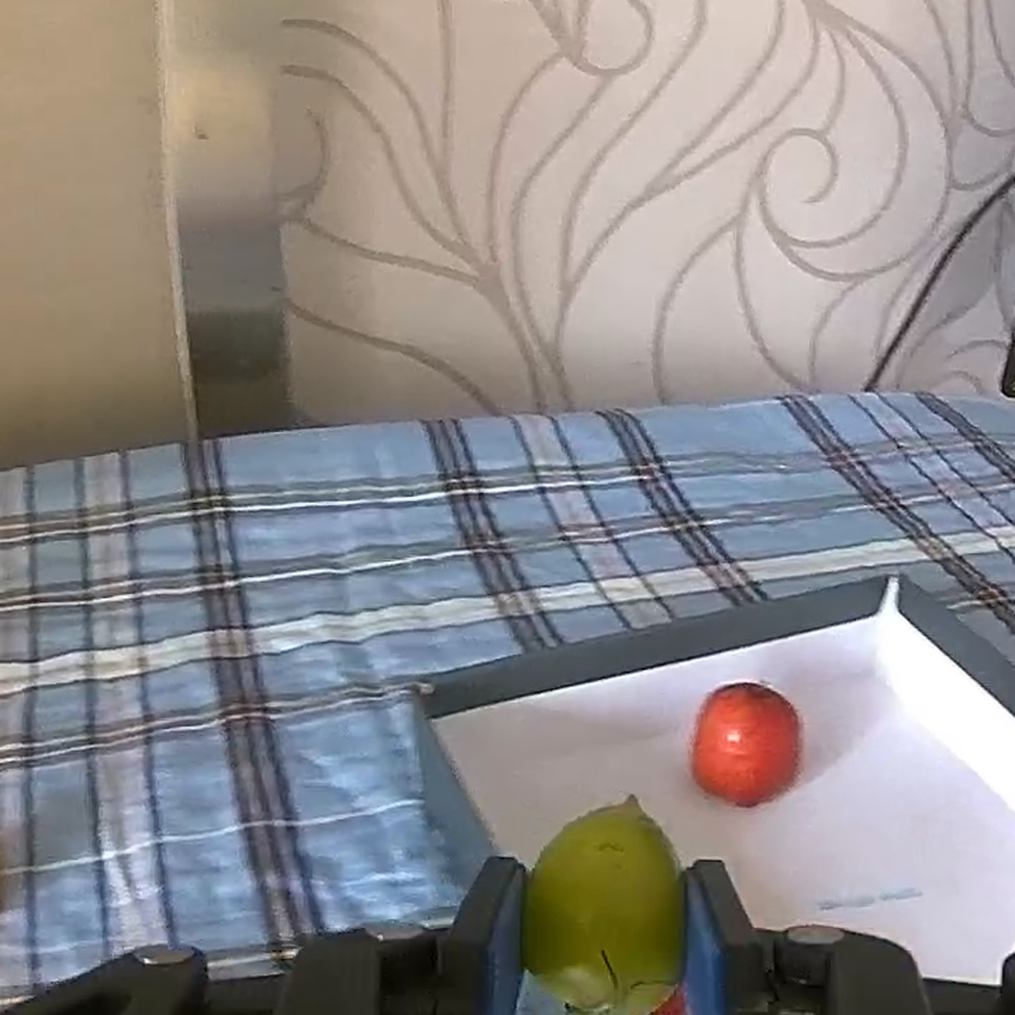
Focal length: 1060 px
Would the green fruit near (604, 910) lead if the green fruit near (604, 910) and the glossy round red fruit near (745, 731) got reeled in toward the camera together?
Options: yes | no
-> yes
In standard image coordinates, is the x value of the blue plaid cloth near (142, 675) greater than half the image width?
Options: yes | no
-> no
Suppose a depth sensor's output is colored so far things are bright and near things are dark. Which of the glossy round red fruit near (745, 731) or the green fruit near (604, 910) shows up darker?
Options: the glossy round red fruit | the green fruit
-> the green fruit
